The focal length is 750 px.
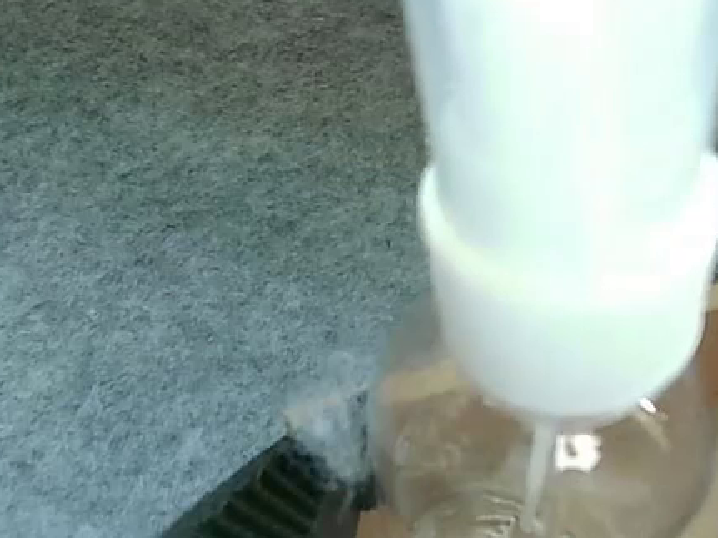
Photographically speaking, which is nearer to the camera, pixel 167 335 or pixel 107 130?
pixel 167 335

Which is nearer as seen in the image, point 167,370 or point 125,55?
point 167,370

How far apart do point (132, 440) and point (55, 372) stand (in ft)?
0.103

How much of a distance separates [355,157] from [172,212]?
0.058 metres

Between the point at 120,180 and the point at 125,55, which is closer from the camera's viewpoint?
the point at 120,180

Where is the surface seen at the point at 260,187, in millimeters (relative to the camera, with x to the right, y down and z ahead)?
(-30, -25, 234)

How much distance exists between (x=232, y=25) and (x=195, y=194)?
8.4 cm

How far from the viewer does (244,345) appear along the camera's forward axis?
0.655ft

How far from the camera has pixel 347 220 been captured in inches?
8.76

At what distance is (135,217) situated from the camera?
0.760ft

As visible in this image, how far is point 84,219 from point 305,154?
7.0 centimetres

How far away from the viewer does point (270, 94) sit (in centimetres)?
26.0

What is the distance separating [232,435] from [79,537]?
0.040 meters

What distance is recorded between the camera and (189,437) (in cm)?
18.5

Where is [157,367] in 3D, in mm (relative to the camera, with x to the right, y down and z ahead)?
(-52, 26, 198)

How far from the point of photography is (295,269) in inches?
8.39

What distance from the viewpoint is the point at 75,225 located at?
232mm

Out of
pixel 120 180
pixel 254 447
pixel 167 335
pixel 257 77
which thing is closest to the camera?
pixel 254 447

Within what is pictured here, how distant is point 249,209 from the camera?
22.9 centimetres

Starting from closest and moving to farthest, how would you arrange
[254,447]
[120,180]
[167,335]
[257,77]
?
[254,447] → [167,335] → [120,180] → [257,77]

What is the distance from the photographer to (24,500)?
180mm

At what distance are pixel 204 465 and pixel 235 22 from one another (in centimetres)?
17.5

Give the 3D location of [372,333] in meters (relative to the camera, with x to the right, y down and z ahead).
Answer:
(0.004, 0.017, 0.197)
